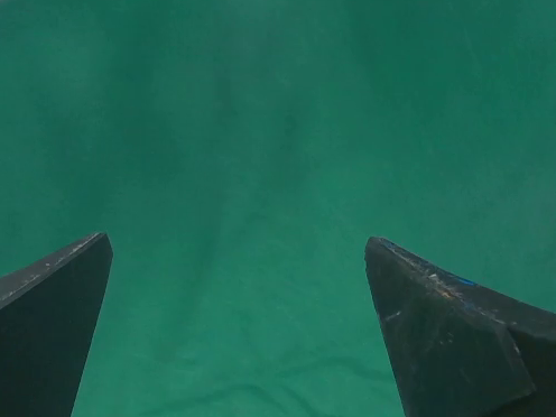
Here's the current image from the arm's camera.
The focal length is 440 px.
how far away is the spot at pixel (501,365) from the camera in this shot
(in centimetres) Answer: 7.7 cm.
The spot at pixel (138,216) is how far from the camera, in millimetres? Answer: The spot at pixel (138,216) sits about 266 mm away.
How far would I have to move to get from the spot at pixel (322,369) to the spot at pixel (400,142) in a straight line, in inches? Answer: I get 5.9 in.
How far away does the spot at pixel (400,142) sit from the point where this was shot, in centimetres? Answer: 25.9 cm from the camera.
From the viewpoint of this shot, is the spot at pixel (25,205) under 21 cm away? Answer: nope
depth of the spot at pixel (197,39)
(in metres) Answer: I'd say 0.247 m.
